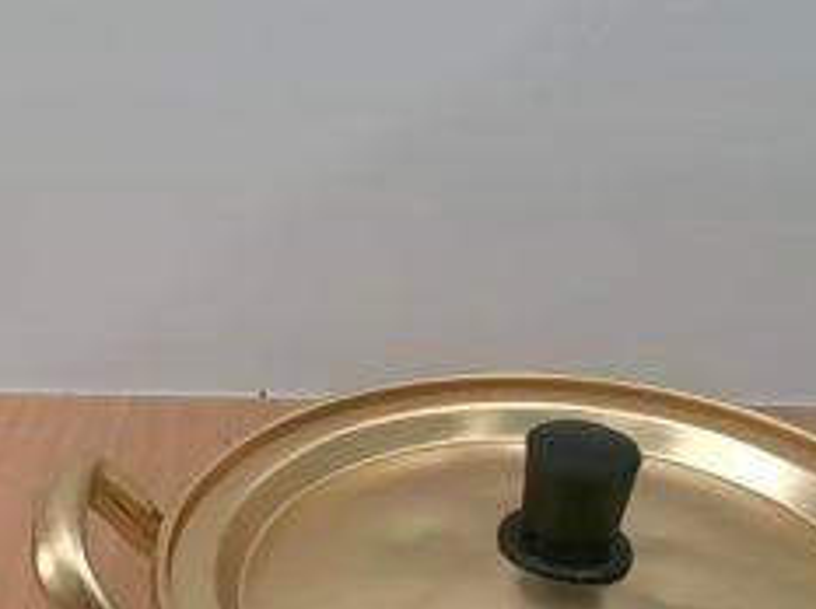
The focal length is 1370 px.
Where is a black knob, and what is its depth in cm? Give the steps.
Location: (579, 470)
Endpoints: (563, 578), (575, 421)
Size in pixels = sqrt((575 - 563)^2 + (578 - 421)^2) = 157 px
Physical size ≈ 3.1 cm
Distance = focal length * physical size / size in pixels = 1370 * 3.1 / 157 = 27.1 cm
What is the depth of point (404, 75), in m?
0.45
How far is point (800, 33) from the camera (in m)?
0.43
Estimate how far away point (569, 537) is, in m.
0.27
